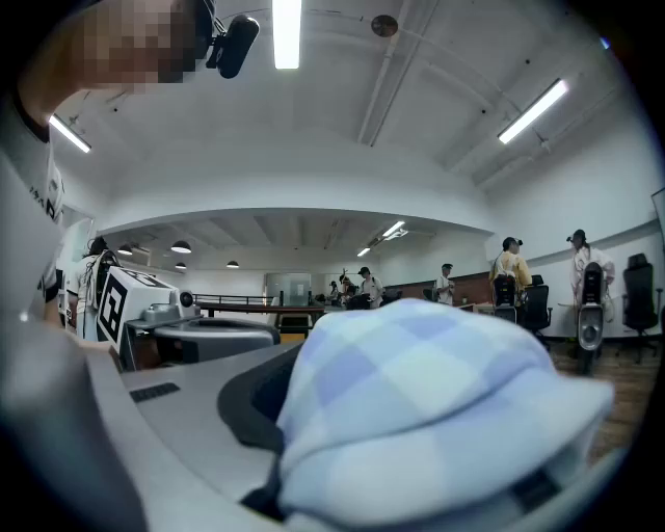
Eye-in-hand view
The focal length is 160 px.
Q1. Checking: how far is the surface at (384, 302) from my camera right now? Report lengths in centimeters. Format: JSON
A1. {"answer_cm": 230.6}

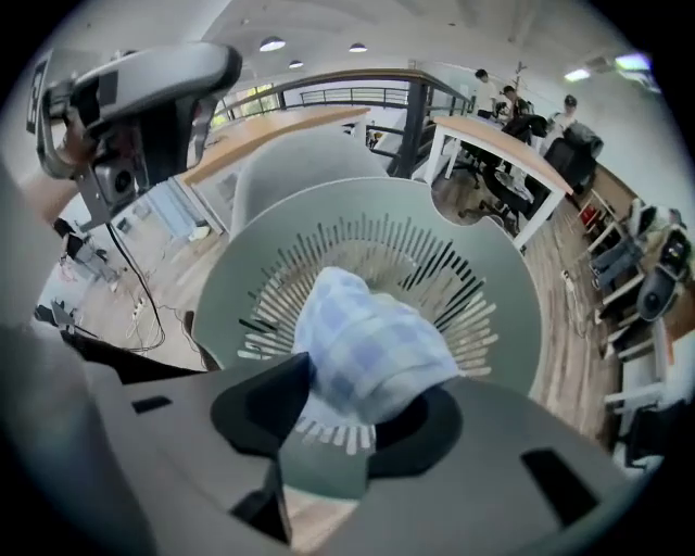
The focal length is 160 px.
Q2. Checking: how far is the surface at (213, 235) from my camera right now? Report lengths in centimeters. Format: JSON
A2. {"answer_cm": 126.7}

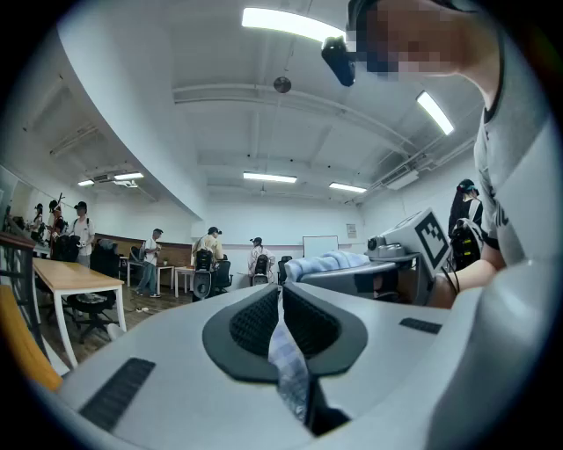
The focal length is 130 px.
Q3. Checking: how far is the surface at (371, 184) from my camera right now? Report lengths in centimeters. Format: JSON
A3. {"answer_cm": 357.5}

